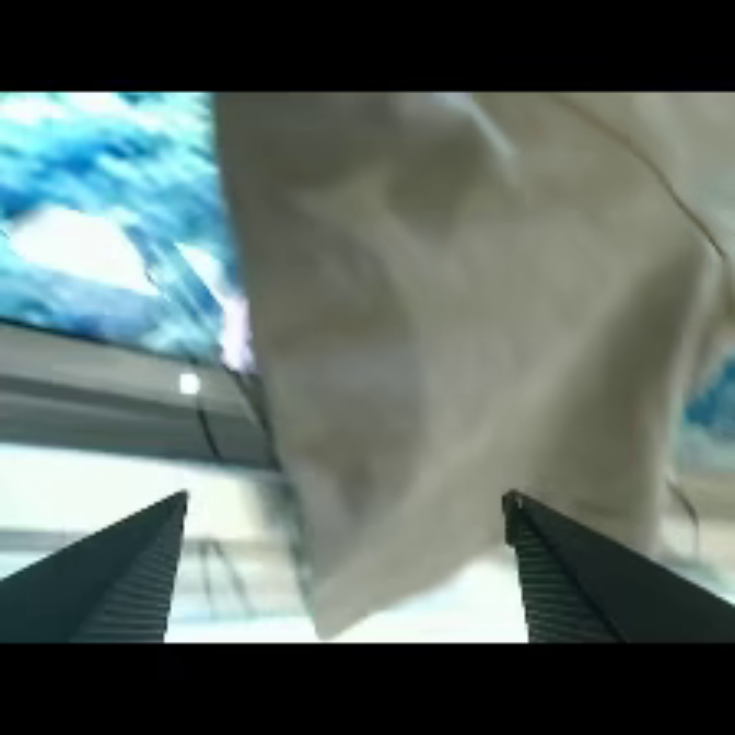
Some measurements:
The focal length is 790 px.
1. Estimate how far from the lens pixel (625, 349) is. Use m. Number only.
0.252
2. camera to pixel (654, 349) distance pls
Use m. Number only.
0.253
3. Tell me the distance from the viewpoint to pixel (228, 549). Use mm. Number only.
243
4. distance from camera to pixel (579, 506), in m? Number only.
0.276
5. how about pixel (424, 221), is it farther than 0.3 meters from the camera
No
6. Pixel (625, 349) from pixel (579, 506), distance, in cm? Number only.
6.0
